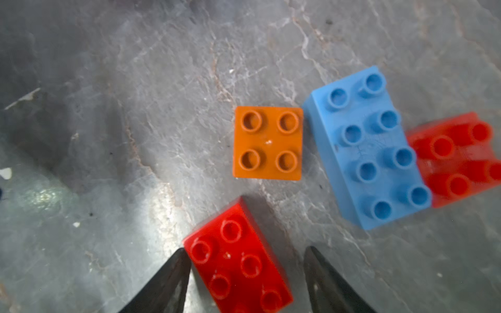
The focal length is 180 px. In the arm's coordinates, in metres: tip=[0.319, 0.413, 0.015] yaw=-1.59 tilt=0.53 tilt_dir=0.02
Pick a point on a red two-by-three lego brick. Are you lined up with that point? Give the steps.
Red two-by-three lego brick: at (240, 272)
Spot straight below the gripper: (246, 256)
Error right in the image: about -0.003 m
Error up in the image: about -0.001 m
Image right, in the arm's axes = (cos(yaw), sin(yaw)) = (cos(-1.59), sin(-1.59)) = (-0.019, -1.000)
Image up, in the arm's axes = (-sin(yaw), cos(yaw)) = (1.000, -0.019)
Move = error right * image right + error up * image up = -0.003 * (-0.019, -1.000) + (-0.001) * (1.000, -0.019) = (-0.001, 0.003) m
New position = tip + move = (0.319, 0.413) + (-0.001, 0.003) = (0.318, 0.416) m
Length of the move = sqrt((-0.001)^2 + 0.003^2) = 0.003 m
Lined up (within 0.02 m)? 0.003 < 0.02, so yes
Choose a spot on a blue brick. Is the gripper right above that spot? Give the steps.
Blue brick: at (368, 155)
Spot straight below the gripper: (246, 256)
Error right in the image: about 0.054 m
Error up in the image: about 0.050 m
Image right, in the arm's axes = (cos(yaw), sin(yaw)) = (cos(-1.59), sin(-1.59)) = (-0.019, -1.000)
Image up, in the arm's axes = (-sin(yaw), cos(yaw)) = (1.000, -0.019)
Move = error right * image right + error up * image up = 0.054 * (-0.019, -1.000) + 0.050 * (1.000, -0.019) = (0.049, -0.055) m
New position = tip + move = (0.319, 0.413) + (0.049, -0.055) = (0.368, 0.358) m
Length of the move = sqrt(0.049^2 + (-0.055)^2) = 0.074 m
Lined up (within 0.02 m)? 0.074 >= 0.02, so no
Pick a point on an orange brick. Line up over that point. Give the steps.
Orange brick: at (268, 127)
Spot straight below the gripper: (246, 256)
Error right in the image: about 0.010 m
Error up in the image: about 0.062 m
Image right, in the arm's axes = (cos(yaw), sin(yaw)) = (cos(-1.59), sin(-1.59)) = (-0.019, -1.000)
Image up, in the arm's axes = (-sin(yaw), cos(yaw)) = (1.000, -0.019)
Move = error right * image right + error up * image up = 0.010 * (-0.019, -1.000) + 0.062 * (1.000, -0.019) = (0.062, -0.011) m
New position = tip + move = (0.319, 0.413) + (0.062, -0.011) = (0.381, 0.402) m
Length of the move = sqrt(0.062^2 + (-0.011)^2) = 0.063 m
Lined up already (within 0.02 m)? 0.063 >= 0.02, so no
